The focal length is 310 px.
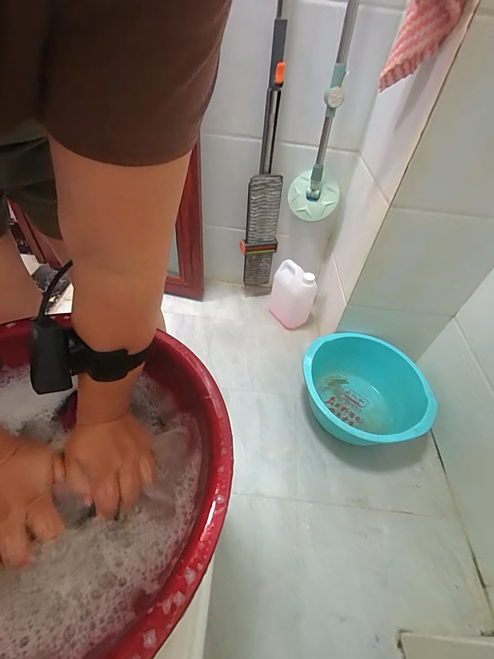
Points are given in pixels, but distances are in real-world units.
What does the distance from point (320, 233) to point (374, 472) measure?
77.1 cm

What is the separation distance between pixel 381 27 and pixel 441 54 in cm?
31.2

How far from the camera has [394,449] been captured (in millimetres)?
882

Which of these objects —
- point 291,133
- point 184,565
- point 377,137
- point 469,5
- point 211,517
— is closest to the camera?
point 184,565

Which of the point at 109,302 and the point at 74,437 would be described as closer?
the point at 109,302

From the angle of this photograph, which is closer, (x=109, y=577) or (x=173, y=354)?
(x=109, y=577)

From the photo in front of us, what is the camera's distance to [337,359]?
1062 mm

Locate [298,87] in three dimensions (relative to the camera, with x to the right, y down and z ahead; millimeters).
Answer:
(130, -608, 769)

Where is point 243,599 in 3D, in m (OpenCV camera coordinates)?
(-0.007, 0.554, 0.628)

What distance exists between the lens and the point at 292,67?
750 mm

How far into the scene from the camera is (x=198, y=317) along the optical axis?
1123 mm

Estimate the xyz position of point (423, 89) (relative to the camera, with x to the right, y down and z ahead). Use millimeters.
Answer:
(322, -437, 558)

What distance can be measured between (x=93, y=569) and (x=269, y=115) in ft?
3.208

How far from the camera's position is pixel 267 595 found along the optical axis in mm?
637

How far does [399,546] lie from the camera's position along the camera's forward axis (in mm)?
719

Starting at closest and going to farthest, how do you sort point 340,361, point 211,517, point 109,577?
point 211,517, point 109,577, point 340,361

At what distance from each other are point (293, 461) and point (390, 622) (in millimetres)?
360

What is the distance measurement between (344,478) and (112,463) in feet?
2.231

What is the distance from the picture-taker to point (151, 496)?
0.336m

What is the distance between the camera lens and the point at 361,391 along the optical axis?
1016mm

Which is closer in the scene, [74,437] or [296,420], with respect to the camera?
[74,437]

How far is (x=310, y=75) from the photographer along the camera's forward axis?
74.2 centimetres

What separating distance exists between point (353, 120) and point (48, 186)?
0.755 m
